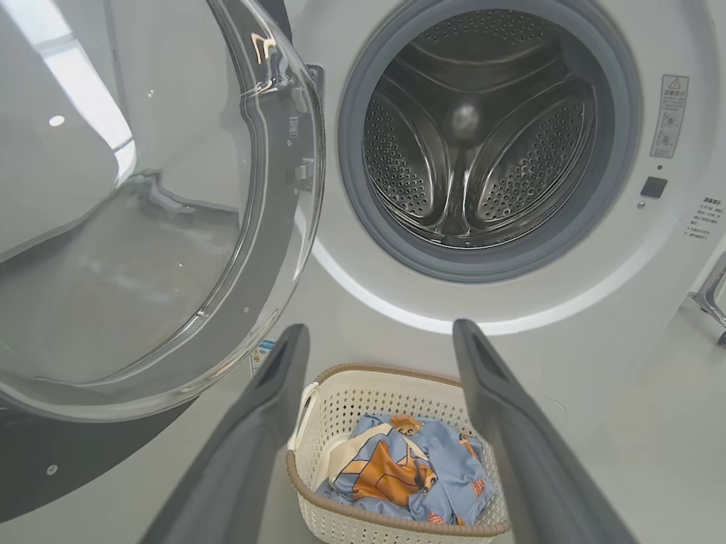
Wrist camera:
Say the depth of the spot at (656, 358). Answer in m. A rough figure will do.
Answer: 0.88 m
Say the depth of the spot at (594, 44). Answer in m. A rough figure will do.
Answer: 0.35 m
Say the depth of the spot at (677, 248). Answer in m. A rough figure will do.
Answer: 0.42 m
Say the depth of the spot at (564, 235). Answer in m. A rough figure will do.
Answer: 0.45 m
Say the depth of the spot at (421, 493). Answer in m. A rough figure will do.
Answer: 0.46 m
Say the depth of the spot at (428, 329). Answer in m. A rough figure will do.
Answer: 0.53 m
